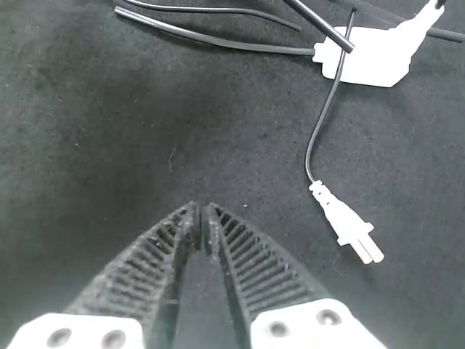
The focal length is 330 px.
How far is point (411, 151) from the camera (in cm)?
20.9
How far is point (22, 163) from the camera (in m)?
0.19
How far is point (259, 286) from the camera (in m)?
0.09
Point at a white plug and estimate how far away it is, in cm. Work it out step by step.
Pixel: (352, 230)
Opposite edges: (337, 234), (355, 212)
Apparent span = √((355 − 337)² + (234 − 212)²) = 28 px
Actual span ≈ 1.6 cm
Depth = focal length × actual span / apparent span = 330 × 1.6 / 28 = 18.9 cm
